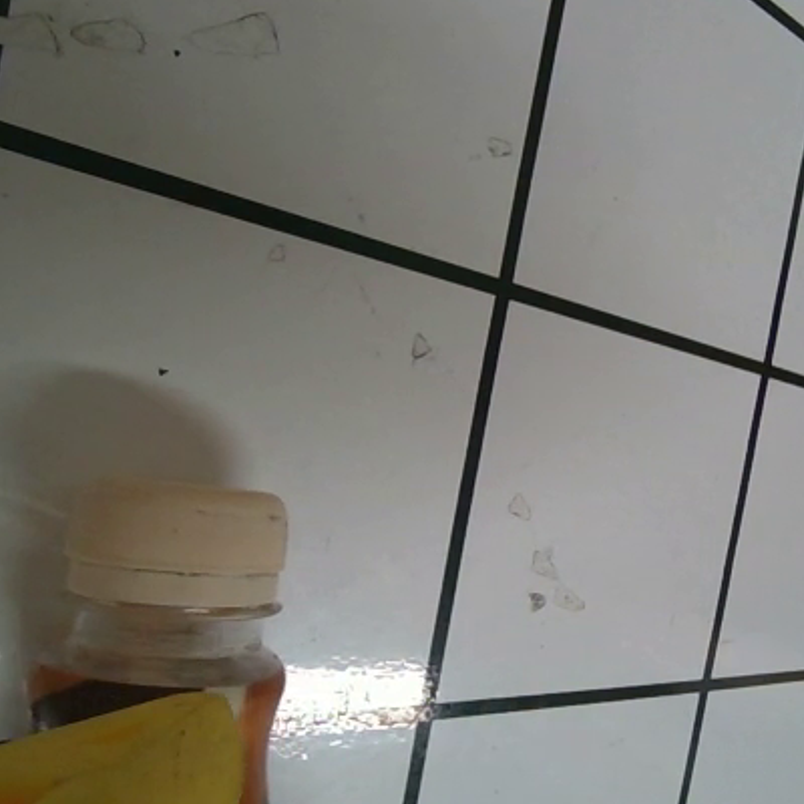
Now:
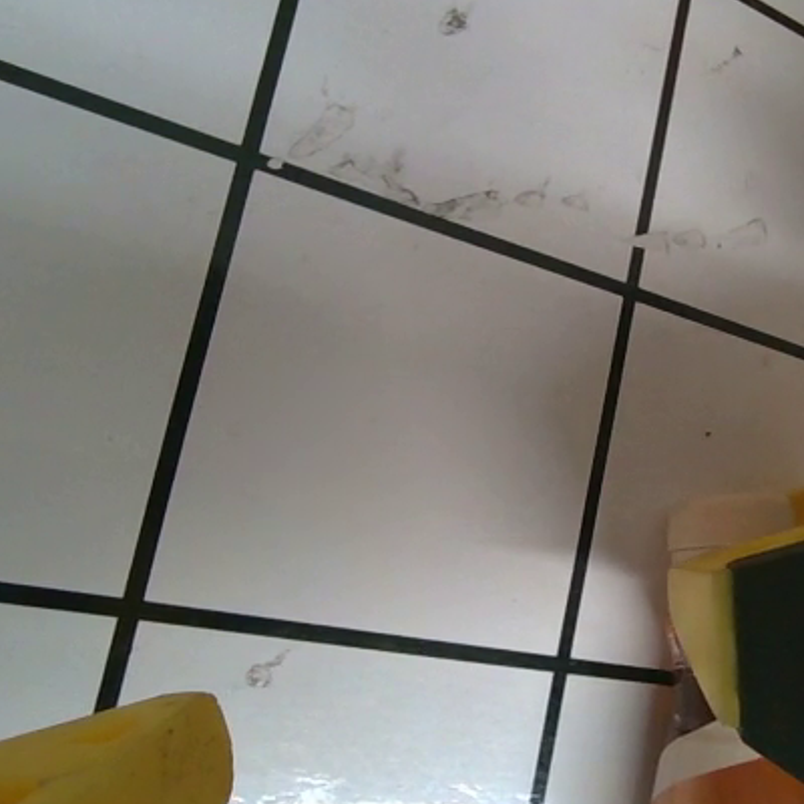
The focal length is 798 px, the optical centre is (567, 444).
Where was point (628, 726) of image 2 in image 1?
out of view
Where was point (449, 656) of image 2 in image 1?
out of view
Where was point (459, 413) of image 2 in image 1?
out of view
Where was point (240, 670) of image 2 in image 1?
out of view
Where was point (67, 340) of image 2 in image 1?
out of view
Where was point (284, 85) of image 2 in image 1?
out of view
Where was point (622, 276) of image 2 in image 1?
out of view
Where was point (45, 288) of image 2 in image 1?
out of view
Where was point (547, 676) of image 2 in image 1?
out of view
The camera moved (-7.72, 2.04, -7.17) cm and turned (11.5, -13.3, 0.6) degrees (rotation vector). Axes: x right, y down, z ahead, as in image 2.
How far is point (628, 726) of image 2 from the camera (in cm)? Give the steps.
In image 1: out of view, so can't triangulate
Depth by eye ≈ 21.0 cm
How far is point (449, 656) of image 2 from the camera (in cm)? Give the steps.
In image 1: out of view, so can't triangulate
Depth by eye ≈ 19.0 cm
